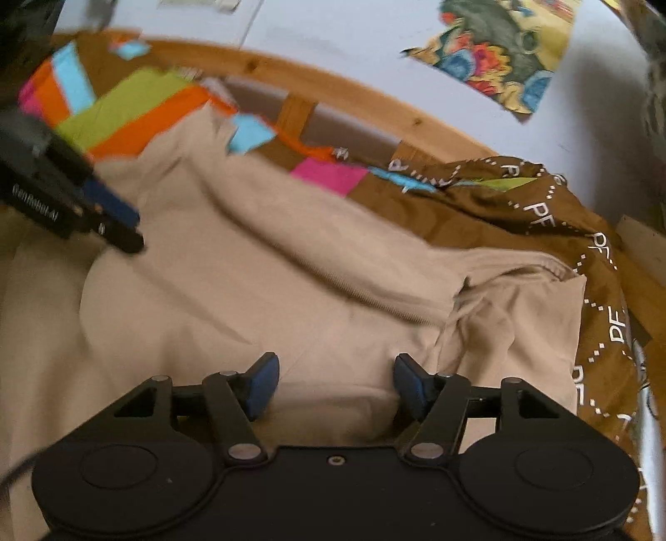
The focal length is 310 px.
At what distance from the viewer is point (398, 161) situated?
1.334ft

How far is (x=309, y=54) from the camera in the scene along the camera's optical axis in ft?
1.395

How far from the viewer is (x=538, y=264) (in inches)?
8.46

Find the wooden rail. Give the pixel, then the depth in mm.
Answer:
(375, 107), 389 mm

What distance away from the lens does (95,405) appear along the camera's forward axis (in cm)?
11.7

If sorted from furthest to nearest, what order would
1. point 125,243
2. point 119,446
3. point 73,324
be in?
point 125,243, point 73,324, point 119,446

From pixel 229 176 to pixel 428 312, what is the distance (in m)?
0.166

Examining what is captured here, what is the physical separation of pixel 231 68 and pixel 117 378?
50.2cm

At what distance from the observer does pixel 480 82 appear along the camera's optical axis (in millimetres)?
380

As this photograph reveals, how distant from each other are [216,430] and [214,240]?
162mm

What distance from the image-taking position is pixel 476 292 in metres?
0.203

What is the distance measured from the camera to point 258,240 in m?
0.201

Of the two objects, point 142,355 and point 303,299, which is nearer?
point 142,355

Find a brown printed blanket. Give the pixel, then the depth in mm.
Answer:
(541, 217), 266 mm

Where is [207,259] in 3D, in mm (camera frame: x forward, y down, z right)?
(191, -18, -86)

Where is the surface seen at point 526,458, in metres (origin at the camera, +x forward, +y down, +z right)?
(0.047, 0.035, 0.038)

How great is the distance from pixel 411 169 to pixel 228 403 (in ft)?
1.313

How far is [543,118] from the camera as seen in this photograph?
373 mm
